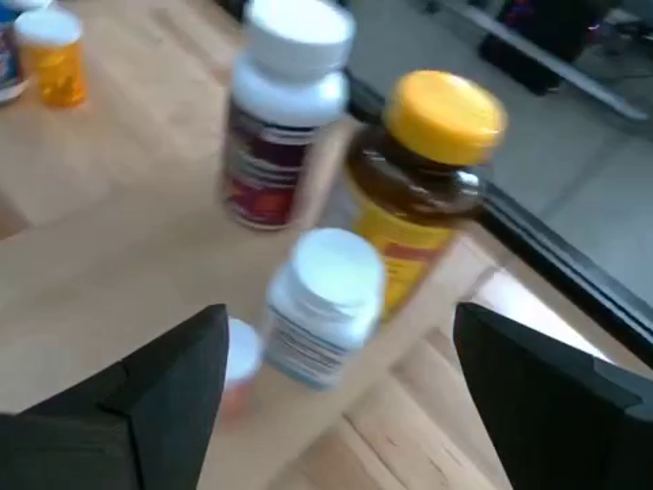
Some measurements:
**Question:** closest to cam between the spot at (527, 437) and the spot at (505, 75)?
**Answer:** Out of the spot at (527, 437) and the spot at (505, 75), closest to the camera is the spot at (527, 437).

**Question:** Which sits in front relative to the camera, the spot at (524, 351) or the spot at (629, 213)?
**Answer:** For the spot at (524, 351) versus the spot at (629, 213), closer to the camera is the spot at (524, 351).

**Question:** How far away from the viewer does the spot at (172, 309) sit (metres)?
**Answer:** The spot at (172, 309) sits 0.237 m from the camera.

